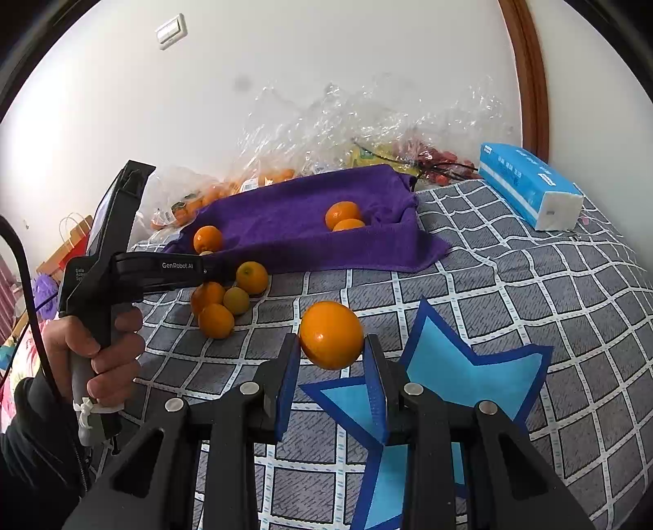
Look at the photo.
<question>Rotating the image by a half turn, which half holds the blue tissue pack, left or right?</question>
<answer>left</answer>
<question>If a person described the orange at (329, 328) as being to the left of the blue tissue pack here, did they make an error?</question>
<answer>no</answer>
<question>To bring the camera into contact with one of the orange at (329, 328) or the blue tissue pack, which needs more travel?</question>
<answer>the blue tissue pack</answer>
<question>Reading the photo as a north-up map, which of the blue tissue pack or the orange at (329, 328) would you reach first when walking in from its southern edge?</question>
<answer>the orange</answer>
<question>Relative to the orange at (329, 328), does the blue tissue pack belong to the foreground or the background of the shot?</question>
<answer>the background</answer>
